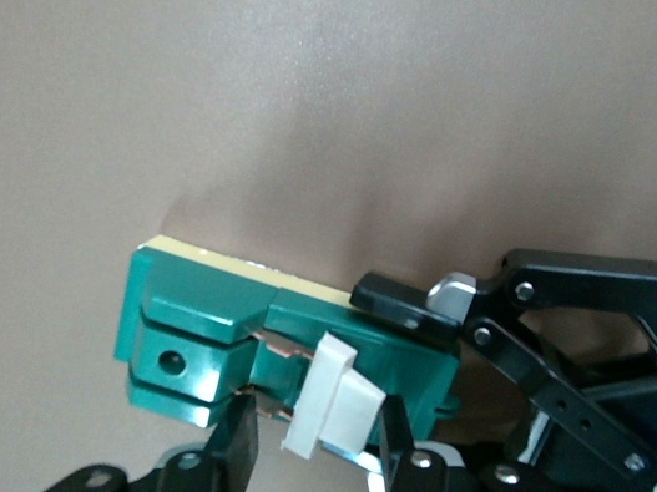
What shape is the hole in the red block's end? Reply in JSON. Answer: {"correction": "the block is green, not red", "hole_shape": "round"}
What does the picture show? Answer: Black mechanical gripper fingers are around a green block-like device with a white lever and a pale yellow edge, against a plain beige surface.
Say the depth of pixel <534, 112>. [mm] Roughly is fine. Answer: Pixel <534, 112> sits about 165 millimeters away.
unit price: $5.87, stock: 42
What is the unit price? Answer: $5.87
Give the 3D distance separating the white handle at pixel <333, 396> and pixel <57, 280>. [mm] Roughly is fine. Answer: About 125 millimeters, straight-line.
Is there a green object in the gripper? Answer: Yes, there is.
